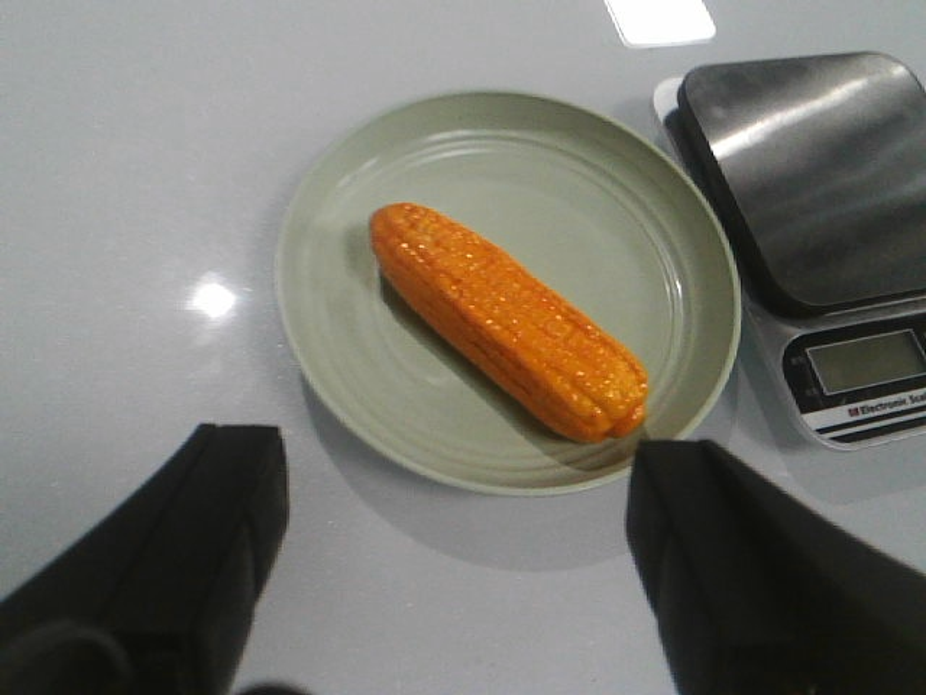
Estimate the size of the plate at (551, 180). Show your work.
Physical size ≈ 19.3 cm
Opposite edges: (278, 293), (738, 293)
Apparent size = 738 - 278 = 460 px
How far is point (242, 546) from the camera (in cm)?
8.7
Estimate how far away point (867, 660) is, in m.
0.066
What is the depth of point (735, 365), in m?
0.323
